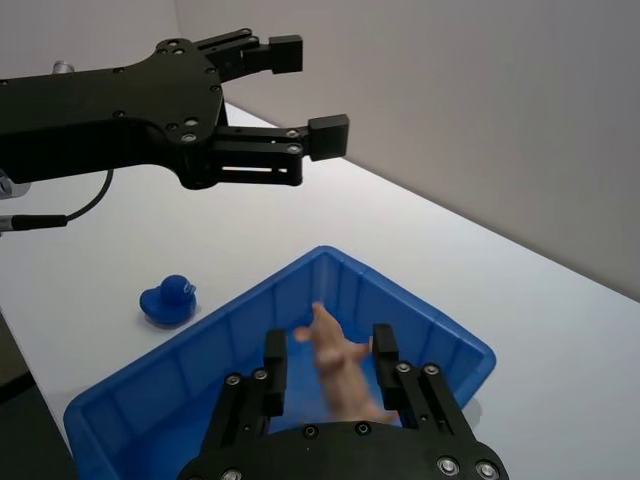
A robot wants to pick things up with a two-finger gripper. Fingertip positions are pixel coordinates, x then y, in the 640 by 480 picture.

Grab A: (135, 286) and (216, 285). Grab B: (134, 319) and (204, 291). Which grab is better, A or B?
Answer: B

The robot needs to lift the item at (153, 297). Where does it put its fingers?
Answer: [[133, 325], [204, 285]]

